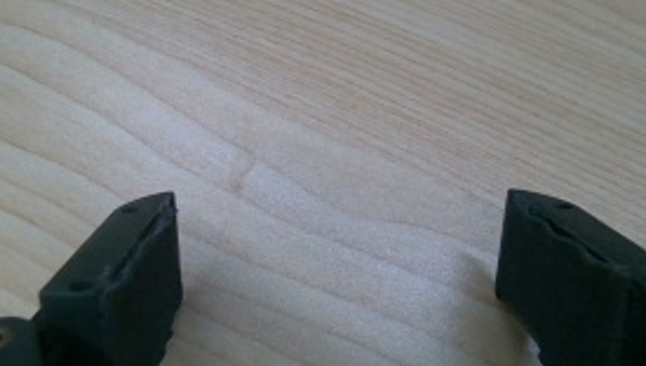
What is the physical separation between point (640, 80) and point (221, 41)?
116 mm

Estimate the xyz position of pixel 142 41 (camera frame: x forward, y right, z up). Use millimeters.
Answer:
(143, -52, 40)

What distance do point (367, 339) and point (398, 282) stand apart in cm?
1.4

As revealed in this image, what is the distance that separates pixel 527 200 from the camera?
0.089 m

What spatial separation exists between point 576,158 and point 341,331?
7.5 cm

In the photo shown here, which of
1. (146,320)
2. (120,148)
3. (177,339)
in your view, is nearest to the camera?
(146,320)

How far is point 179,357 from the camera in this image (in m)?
0.101

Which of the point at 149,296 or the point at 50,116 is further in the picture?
the point at 50,116

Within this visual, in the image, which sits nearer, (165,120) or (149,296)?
(149,296)

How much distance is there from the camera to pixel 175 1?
0.497 ft

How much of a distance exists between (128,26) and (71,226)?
6.4cm

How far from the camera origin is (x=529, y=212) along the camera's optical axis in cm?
8.6

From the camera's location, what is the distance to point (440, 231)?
0.119 meters

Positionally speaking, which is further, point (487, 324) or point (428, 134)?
point (428, 134)

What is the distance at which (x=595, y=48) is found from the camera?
0.150m

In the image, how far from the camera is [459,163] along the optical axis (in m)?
0.128

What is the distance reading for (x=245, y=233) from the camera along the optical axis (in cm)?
11.5

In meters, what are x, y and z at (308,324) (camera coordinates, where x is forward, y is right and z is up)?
(0.106, -0.003, -0.030)

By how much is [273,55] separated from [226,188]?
4.4 centimetres

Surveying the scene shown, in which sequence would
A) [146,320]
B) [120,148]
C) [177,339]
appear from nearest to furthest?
[146,320], [177,339], [120,148]

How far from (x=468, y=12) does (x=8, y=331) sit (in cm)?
14.3

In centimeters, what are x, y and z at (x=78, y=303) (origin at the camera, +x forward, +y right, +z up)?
(6.0, -3.0, -1.5)

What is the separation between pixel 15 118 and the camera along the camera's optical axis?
127 mm
